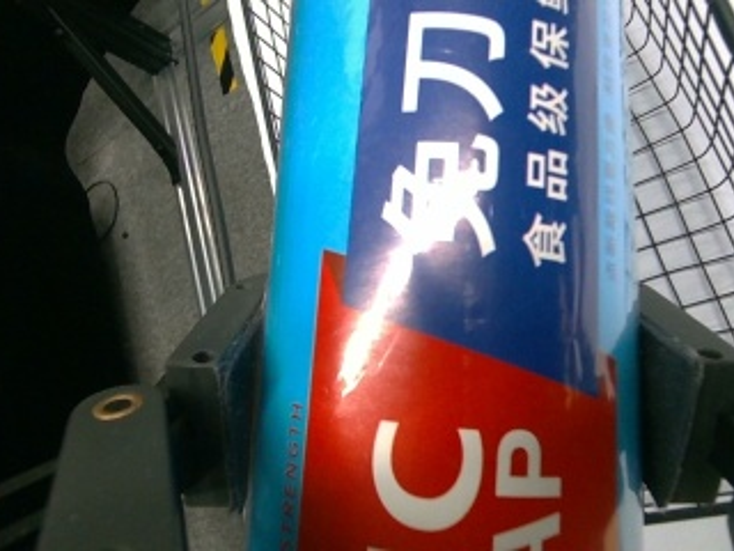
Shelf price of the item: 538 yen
Could you check if pixel x=508, y=127 is closer to the camera than 0.1 meters?
Yep.
Depth reading at the box at x=457, y=276? Answer in a sentence.
The box at x=457, y=276 sits about 0.063 meters away.
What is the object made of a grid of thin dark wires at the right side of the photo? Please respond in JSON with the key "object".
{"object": "wire basket"}
What's the distance from my viewpoint to pixel x=106, y=226? Tell me briefly.
Approximately 1.292 meters.
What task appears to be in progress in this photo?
A gripper holding a packaged product
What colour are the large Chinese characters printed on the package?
White
Roughly how far is the box at x=457, y=276 from pixel x=622, y=228 in the actual scene? Tell me briefly.
Roughly 0.028 meters.
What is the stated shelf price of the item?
538 yen
